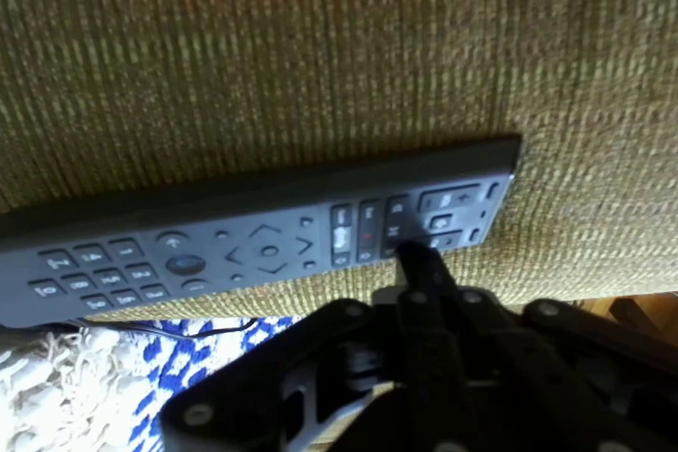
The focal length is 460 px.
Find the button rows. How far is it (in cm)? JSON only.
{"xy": [368, 220], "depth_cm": 15.0}
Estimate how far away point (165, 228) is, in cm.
13.5
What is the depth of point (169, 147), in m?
0.143
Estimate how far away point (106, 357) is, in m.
0.242
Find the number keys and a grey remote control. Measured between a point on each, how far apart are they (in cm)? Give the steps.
Number keys: at (108, 277), depth ≈ 14.3 cm
Grey remote control: at (252, 247), depth ≈ 14.8 cm
Difference in the image plane ≈ 4.4 cm
Depth difference = 14.8 - 14.3 = 0.5 cm
Distance = √(difference in the image plane² + depth difference²) = √(4.4² + 0.5²) = 4.4 cm
